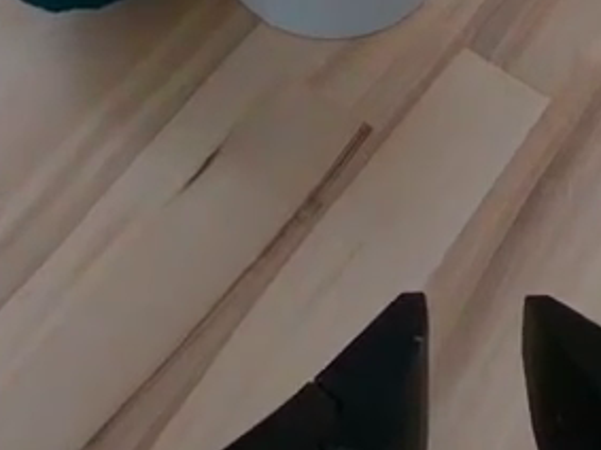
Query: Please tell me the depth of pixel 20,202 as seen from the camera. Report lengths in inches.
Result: about 10.4 inches
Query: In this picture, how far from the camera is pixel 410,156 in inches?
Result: about 10.1 inches
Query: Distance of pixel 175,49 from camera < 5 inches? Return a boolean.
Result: false
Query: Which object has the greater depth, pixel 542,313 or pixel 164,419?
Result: pixel 164,419
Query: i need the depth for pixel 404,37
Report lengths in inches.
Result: about 10.7 inches
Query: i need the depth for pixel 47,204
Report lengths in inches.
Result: about 10.3 inches
